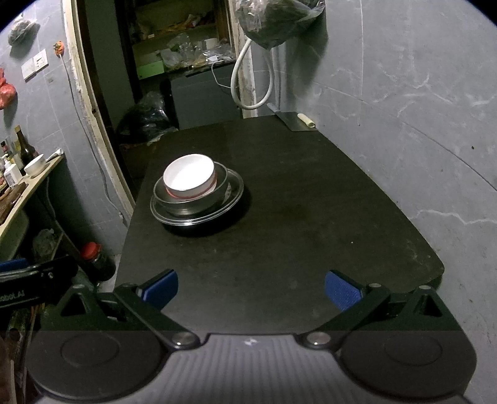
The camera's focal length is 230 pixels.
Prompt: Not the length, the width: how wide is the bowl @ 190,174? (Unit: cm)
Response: 8.5 cm.

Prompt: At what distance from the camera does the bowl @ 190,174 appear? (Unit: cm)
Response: 35.7 cm.

